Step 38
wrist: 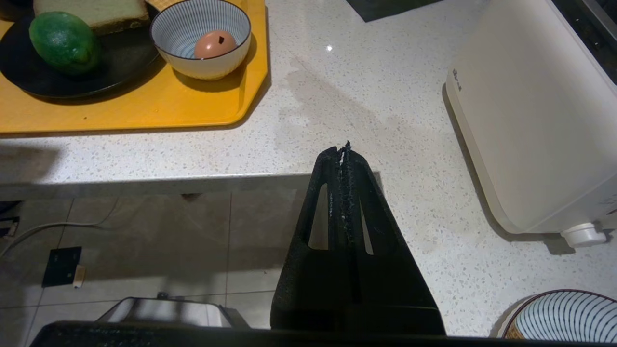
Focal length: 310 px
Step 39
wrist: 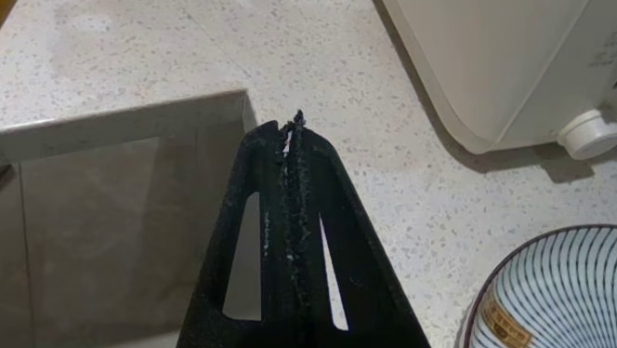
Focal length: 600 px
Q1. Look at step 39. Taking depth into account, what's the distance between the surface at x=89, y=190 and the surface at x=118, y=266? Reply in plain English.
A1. Straight-line distance, the surface at x=89, y=190 to the surface at x=118, y=266: 7.4 inches.

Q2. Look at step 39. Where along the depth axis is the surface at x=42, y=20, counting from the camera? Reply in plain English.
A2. The distance from the camera to the surface at x=42, y=20 is 15.3 inches.

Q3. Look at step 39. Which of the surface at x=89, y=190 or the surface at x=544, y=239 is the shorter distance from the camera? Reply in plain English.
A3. Looking at the surface at x=89, y=190 and the surface at x=544, y=239, the camera sits closer to the surface at x=544, y=239.

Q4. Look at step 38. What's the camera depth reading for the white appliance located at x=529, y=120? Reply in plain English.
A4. The z-distance from the camera to the white appliance located at x=529, y=120 is 10.7 inches.

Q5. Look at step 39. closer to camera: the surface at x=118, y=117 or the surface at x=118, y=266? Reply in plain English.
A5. Measured from the camera, the closer of the surface at x=118, y=117 and the surface at x=118, y=266 is the surface at x=118, y=117.

